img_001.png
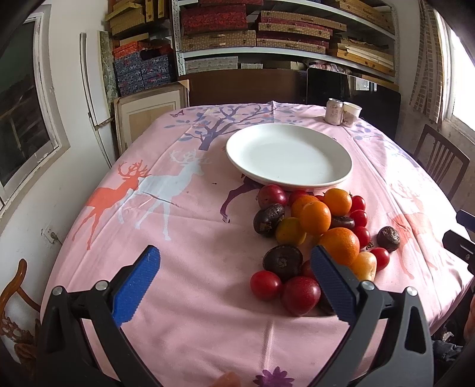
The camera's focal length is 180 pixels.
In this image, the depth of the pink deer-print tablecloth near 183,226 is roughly 24.5cm.
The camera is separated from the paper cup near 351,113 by 49.9cm.
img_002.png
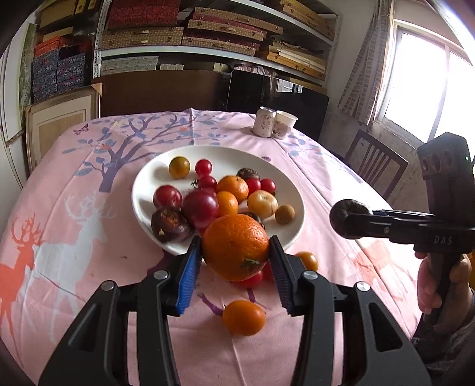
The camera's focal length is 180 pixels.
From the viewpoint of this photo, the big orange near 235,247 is 10.1cm away.
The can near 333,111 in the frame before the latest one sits 52.0cm from the camera.
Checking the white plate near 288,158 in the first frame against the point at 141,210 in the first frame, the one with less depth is the point at 141,210 in the first frame.
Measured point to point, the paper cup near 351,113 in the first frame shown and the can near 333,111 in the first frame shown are 6.9cm apart.
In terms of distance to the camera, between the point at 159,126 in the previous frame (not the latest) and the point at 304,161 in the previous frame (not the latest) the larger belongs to the point at 159,126 in the previous frame (not the latest).
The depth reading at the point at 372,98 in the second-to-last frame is 99.7cm.
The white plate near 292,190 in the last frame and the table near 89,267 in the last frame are 32.0cm apart.
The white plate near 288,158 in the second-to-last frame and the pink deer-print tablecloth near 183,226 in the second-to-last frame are 24.8cm apart.
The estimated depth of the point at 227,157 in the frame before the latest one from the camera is 38.2cm.
